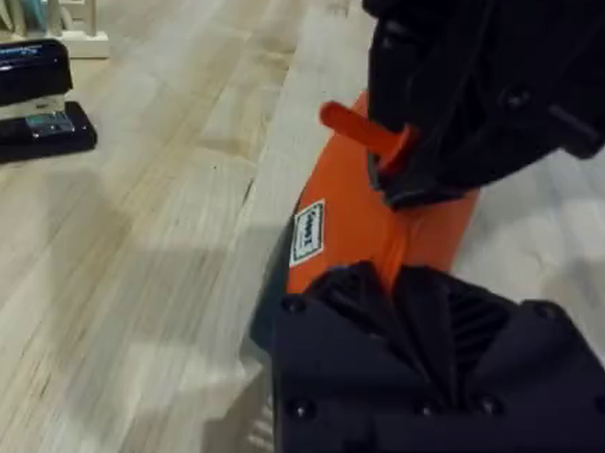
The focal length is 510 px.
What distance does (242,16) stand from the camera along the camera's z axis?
0.535 metres

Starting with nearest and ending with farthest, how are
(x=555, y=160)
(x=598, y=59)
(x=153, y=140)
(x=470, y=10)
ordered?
(x=598, y=59), (x=470, y=10), (x=153, y=140), (x=555, y=160)

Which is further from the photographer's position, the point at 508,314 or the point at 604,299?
the point at 604,299

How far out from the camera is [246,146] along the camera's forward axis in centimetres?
37.3

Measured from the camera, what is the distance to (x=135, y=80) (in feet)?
1.299

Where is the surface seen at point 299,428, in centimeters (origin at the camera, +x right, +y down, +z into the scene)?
(-0.1, 4.9, 12.2)

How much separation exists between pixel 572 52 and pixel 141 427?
7.88 inches

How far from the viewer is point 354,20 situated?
60.6 cm

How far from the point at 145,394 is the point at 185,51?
32.7 cm

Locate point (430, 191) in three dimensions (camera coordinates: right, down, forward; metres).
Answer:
(0.040, -0.011, 0.165)

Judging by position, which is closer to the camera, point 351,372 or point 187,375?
point 351,372

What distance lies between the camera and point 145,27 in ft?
1.517

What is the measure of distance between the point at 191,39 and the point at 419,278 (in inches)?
14.56

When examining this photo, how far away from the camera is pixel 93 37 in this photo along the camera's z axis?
39.3cm

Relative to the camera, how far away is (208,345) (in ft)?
0.813

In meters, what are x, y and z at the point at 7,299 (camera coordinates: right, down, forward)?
(-0.141, 0.035, 0.234)

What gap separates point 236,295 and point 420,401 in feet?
0.505

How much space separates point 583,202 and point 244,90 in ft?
0.983

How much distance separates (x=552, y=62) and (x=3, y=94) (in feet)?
0.887

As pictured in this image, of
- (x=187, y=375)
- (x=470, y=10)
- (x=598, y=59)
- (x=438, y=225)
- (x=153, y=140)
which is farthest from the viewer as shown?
(x=153, y=140)

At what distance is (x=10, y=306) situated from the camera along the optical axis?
232mm

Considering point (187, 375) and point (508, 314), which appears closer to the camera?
point (508, 314)

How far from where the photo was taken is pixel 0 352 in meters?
0.215
